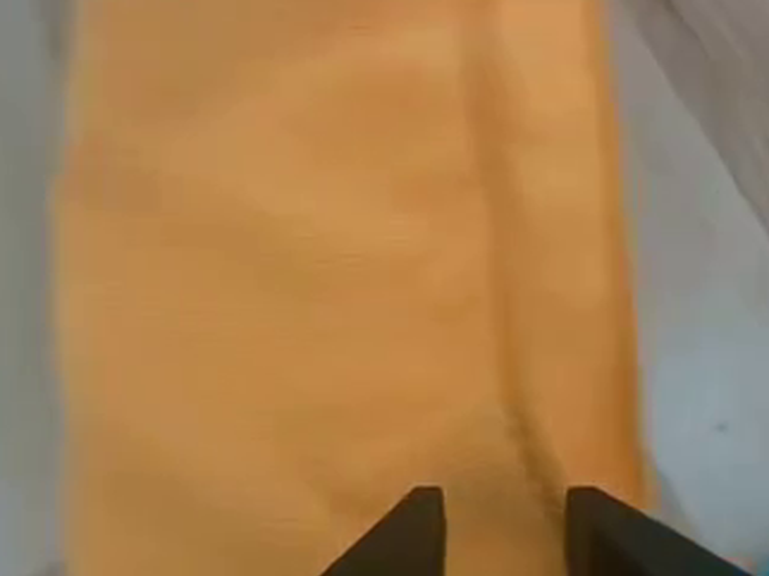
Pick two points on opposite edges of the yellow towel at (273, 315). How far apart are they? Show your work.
Real size ≈ 12.3 cm
Edge pixels: (60, 315), (629, 315)
Apparent size = 629 − 60 = 569 px
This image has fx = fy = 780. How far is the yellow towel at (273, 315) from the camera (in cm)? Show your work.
Distance = focal length × real size ÷ apparent size = 780 × 12.3 ÷ 569 = 16.9 cm
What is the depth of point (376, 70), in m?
0.18
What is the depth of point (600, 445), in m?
0.15
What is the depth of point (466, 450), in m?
0.16
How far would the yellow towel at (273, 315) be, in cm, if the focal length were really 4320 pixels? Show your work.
Distance = focal length × real size ÷ apparent size = 4320 × 12.3 ÷ 569 = 93.4 cm
